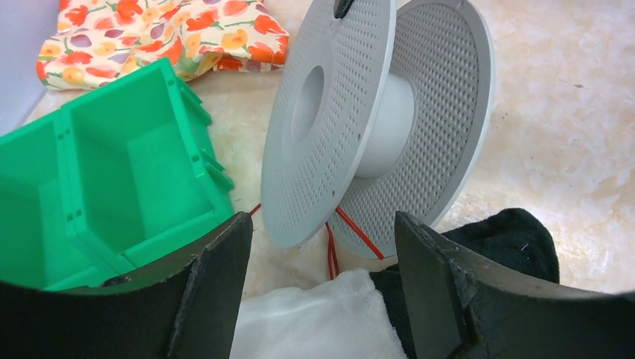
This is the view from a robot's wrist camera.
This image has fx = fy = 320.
The grey plastic spool @ (377, 160): nearer than 0.051 m to the end effector's fingertips?
nope
distance left right from fingers to the green compartment bin @ (43, 262)?
0.305 m to the left
How far ahead of the fingertips is the green compartment bin @ (43, 262), measured along the gripper's pointing direction?
0.074 m
